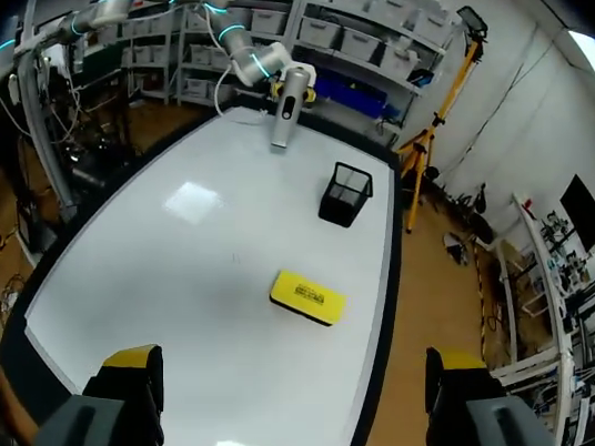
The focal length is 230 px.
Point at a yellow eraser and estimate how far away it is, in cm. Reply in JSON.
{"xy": [294, 293], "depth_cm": 34.1}
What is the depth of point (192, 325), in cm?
30.0
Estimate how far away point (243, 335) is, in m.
0.312
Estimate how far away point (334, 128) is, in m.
0.750
